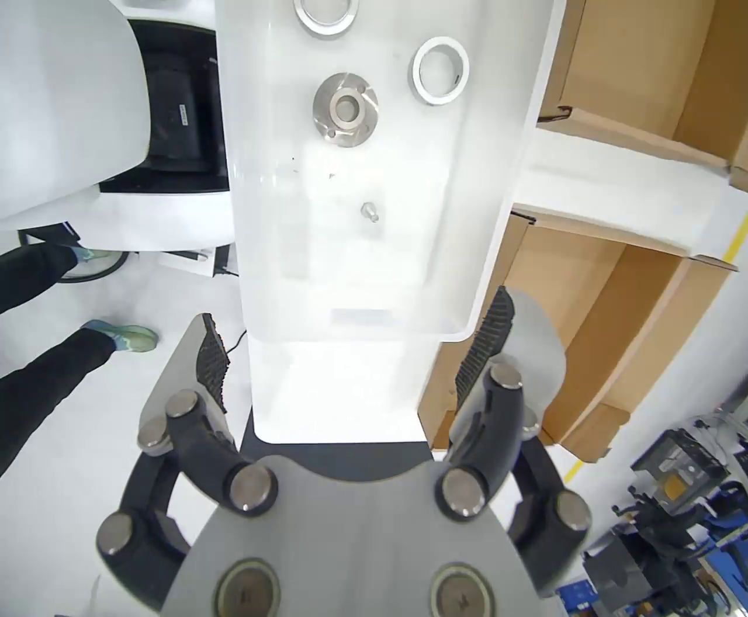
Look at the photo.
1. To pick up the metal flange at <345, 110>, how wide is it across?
5.6 cm.
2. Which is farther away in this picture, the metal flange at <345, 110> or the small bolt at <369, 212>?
The small bolt.
